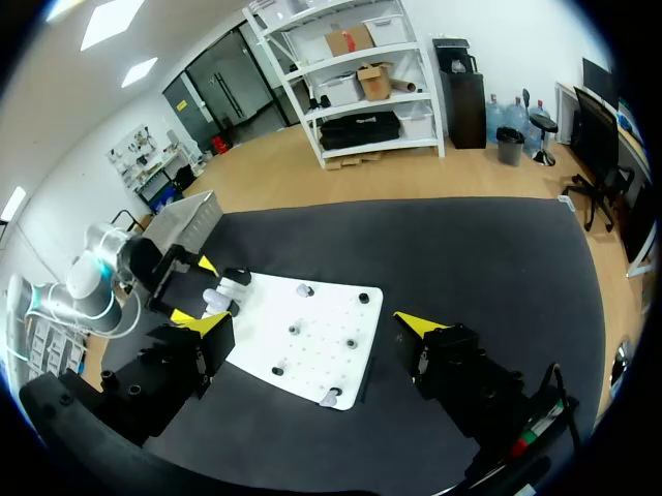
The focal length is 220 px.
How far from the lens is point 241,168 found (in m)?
3.071

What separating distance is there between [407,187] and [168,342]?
1680 mm

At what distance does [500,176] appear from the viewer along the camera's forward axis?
3.967 feet

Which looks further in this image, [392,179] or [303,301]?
[392,179]

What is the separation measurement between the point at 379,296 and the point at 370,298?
0.036 feet

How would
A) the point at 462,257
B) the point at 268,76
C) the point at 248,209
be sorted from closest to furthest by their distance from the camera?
the point at 462,257, the point at 248,209, the point at 268,76

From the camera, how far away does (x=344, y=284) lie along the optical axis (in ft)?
0.994

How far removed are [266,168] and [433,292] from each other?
8.999 ft

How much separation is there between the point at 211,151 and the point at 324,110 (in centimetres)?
398.5

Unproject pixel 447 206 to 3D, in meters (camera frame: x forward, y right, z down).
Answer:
(0.321, 0.217, -0.058)

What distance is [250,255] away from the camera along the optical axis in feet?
1.396

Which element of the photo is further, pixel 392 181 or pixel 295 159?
pixel 295 159

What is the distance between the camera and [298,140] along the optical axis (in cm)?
297.4

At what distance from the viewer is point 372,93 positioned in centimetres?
135.2

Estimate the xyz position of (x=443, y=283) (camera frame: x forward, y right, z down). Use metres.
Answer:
(0.245, 0.160, 0.055)

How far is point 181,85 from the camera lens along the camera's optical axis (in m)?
3.135

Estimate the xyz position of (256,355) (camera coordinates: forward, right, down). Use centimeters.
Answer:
(26.6, -8.7, 16.1)

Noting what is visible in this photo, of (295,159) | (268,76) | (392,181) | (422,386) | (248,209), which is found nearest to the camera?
(422,386)

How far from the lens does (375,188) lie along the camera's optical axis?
5.388 feet

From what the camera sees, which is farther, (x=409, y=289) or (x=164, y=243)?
(x=164, y=243)

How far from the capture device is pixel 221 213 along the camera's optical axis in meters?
0.601

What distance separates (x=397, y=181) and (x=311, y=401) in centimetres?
166.5

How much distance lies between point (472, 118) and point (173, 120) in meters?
5.644
